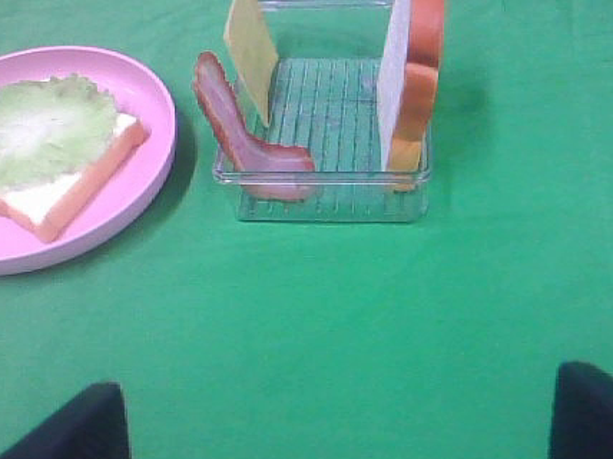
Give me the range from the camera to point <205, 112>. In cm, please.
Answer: 43.4
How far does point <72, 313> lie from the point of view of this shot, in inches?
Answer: 17.0
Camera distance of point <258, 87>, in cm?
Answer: 52.1
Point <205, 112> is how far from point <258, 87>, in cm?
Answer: 9.6
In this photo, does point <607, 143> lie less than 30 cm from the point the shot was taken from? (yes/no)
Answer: no
